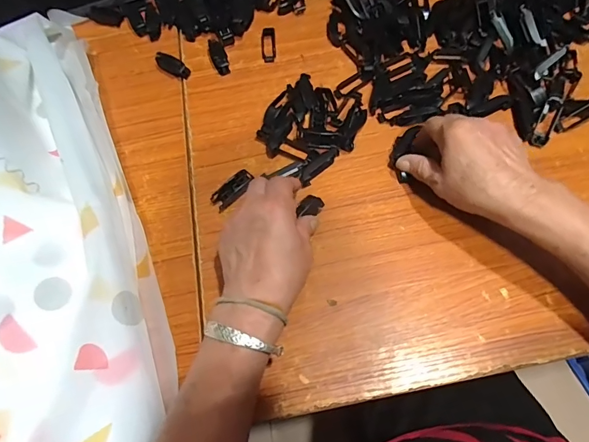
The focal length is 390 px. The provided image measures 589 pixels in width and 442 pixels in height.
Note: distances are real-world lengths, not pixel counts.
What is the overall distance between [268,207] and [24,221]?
0.806 ft

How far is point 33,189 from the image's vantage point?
389 mm

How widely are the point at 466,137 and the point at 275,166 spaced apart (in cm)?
19.5

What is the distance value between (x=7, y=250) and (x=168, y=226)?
14.5 centimetres

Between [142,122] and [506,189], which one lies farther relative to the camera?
[142,122]

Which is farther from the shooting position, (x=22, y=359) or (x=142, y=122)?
(x=142, y=122)

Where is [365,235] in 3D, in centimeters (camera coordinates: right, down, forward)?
(7.1, 1.5, 39.3)

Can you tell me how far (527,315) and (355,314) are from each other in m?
0.153

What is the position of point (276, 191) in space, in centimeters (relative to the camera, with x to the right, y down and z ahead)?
(-1.5, -2.5, 33.5)

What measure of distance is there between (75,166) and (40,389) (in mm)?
208

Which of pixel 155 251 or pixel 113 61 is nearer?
pixel 155 251

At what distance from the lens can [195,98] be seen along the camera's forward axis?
476 millimetres

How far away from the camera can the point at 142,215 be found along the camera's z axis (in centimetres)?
41.6

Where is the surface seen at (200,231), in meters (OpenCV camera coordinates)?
(-0.096, 0.011, 0.405)

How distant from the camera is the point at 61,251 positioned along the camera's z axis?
1.279 feet

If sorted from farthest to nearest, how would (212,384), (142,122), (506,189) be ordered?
(142,122) → (506,189) → (212,384)

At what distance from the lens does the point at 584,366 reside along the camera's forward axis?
0.827 m

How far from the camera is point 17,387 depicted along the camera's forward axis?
337 millimetres

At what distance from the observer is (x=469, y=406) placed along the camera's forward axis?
1.375 feet

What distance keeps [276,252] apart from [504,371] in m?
0.220

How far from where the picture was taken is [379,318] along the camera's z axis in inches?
14.13

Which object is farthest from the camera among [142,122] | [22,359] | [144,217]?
[142,122]

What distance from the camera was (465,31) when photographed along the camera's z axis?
0.477 m
